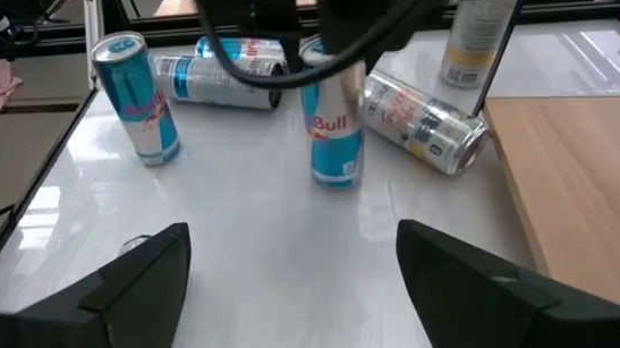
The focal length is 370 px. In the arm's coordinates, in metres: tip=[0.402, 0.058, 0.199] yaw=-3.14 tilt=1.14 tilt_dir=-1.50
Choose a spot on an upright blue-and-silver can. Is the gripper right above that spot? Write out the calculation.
Upright blue-and-silver can: at (333, 132)
Where the gripper would land: below the picture
Error right in the picture ≈ 0.037 m
Error up in the picture ≈ 0.178 m
Picture right, in the arm's axes = (cos(yaw), sin(yaw)) = (cos(-3.14), sin(-3.14)) = (-1.000, -0.002)
Picture up, in the arm's axes = (-sin(yaw), cos(yaw)) = (0.002, -1.000)
Move = error right * picture right + error up * picture up = 0.037 * (-1.000, -0.002) + 0.178 * (0.002, -1.000) = (-0.037, -0.178) m
New position = tip + move = (0.402, 0.058) + (-0.037, -0.178) = (0.365, -0.120) m
Distance to move = sqrt((-0.037)^2 + (-0.178)^2) = 0.182 m
Lined up (within 0.02 m)? 0.182 >= 0.02, so no
